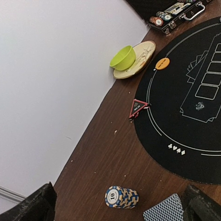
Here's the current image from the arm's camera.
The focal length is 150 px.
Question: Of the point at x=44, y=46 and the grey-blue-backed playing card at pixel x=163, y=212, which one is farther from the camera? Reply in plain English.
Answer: In this photo, of the grey-blue-backed playing card at pixel x=163, y=212 and the point at x=44, y=46, the more distant one is the point at x=44, y=46.

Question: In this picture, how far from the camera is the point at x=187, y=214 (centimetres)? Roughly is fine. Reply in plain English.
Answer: The range from the camera to the point at x=187, y=214 is 8 centimetres.

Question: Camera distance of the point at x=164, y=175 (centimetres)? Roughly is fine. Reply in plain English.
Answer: From where the picture was taken, the point at x=164, y=175 is about 25 centimetres away.

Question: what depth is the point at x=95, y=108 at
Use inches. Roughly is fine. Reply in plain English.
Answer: The depth of the point at x=95, y=108 is 23 inches.

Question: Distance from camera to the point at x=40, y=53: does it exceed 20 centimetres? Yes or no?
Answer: yes

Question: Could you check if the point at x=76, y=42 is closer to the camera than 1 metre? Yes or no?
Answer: yes

